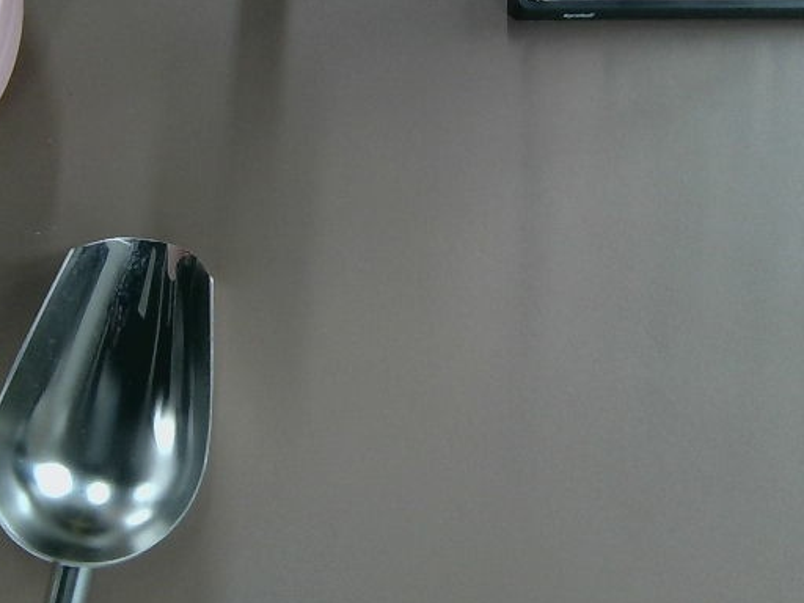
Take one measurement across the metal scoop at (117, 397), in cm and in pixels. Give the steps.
Real size ≈ 14.8 cm
Opposite edges: (49, 559), (179, 250)
Size in the image = sqrt((179 - 49)^2 + (559 - 250)^2) = 335 px
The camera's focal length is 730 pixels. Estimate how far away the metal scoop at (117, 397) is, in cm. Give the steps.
Depth = focal length * real size / size in the image = 730 * 14.8 / 335 = 32.3 cm
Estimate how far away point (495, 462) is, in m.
0.364
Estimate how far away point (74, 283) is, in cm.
34.3
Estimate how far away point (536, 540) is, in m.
0.362
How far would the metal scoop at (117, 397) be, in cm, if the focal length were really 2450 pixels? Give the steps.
Depth = focal length * real size / size in the image = 2450 * 14.8 / 335 = 108.2 cm
